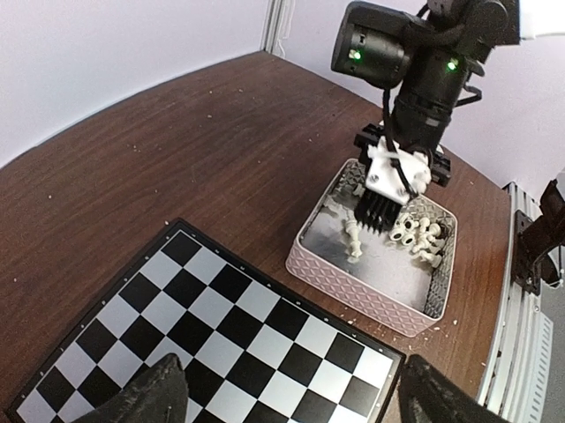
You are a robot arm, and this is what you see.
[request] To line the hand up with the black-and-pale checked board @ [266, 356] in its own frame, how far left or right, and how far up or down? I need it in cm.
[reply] left: 2, then down: 12
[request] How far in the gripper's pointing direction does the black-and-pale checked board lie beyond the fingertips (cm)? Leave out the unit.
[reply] 11
